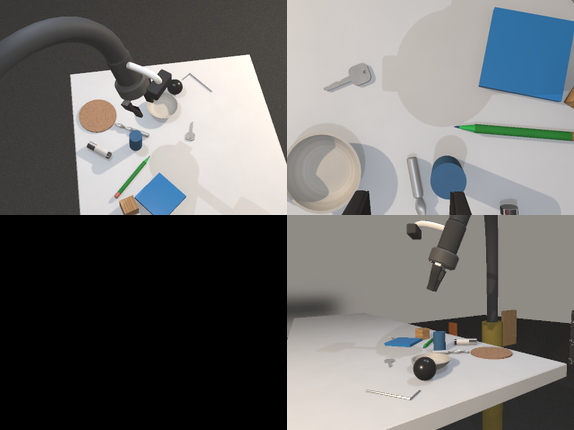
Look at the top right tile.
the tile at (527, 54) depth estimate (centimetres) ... 28.7
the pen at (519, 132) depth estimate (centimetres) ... 28.1
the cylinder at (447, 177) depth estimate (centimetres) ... 24.1
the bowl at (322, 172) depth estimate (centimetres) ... 29.3
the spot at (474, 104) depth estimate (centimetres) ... 29.4
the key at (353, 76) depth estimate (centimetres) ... 29.8
